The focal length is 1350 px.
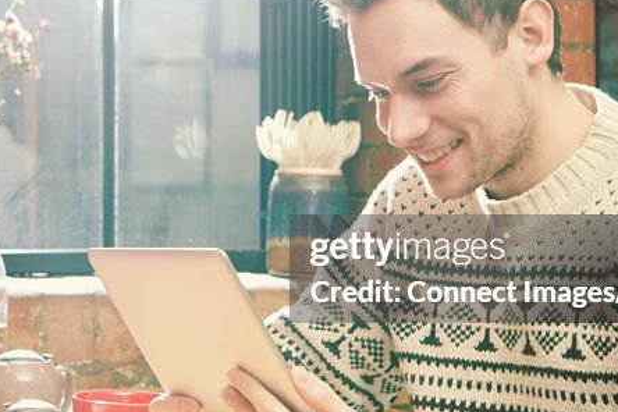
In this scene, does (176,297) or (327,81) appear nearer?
(176,297)

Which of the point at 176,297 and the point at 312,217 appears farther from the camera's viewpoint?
the point at 312,217

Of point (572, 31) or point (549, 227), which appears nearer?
point (549, 227)

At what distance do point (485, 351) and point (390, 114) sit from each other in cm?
30

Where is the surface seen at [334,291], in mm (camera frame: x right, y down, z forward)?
(33, 113, 1815)

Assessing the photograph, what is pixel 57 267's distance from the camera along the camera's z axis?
8.63 feet

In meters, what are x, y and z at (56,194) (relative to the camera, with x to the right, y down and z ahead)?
(-0.50, -0.02, 2.65)

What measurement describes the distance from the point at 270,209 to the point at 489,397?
3.33ft

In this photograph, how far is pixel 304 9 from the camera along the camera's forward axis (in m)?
2.75

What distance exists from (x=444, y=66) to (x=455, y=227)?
0.29 meters

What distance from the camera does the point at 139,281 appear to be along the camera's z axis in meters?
1.27

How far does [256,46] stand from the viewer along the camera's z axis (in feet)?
9.14

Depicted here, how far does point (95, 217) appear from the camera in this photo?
2690 millimetres

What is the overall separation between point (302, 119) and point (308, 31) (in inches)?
8.2

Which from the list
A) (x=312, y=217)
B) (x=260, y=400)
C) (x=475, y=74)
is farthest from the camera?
(x=312, y=217)

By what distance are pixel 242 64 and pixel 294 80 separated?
0.11 m

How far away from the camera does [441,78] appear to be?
5.16 ft

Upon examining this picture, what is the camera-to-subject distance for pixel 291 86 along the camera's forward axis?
2757mm

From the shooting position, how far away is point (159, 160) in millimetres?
2734

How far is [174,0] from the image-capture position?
274cm

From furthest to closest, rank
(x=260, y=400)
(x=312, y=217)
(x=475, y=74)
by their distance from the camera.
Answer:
(x=312, y=217)
(x=475, y=74)
(x=260, y=400)

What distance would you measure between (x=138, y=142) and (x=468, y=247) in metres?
1.12

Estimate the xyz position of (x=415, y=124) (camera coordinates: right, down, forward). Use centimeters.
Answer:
(12, -10, 159)
